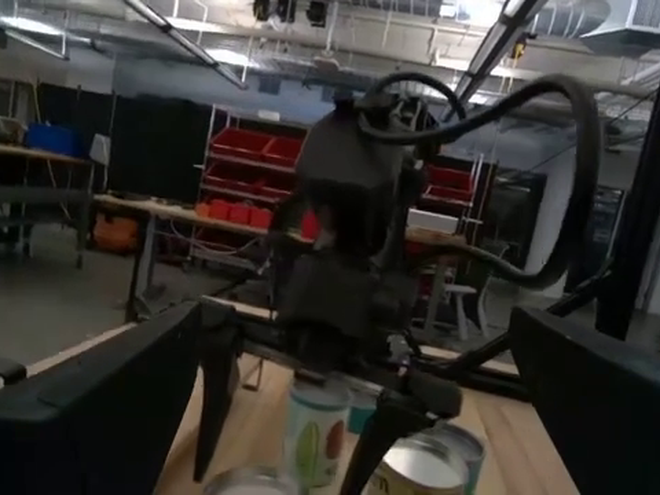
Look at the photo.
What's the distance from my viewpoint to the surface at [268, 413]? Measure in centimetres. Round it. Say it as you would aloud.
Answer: Fifty-three centimetres.
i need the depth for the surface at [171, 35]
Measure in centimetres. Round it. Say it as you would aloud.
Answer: Four hundred thirty-seven centimetres.
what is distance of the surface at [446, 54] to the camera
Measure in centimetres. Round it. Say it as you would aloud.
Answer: Three hundred sixty-four centimetres.
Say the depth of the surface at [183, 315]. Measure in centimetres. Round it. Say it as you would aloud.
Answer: Ten centimetres.
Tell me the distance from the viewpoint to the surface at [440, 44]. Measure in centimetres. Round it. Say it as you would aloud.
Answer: Three hundred sixty-two centimetres.
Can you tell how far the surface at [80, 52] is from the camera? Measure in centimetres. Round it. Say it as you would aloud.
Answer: Four hundred eighty centimetres.
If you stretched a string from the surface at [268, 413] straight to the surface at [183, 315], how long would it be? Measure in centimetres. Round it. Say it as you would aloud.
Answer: Forty-seven centimetres.
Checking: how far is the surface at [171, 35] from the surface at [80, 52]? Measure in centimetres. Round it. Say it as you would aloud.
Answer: One hundred twenty-two centimetres.
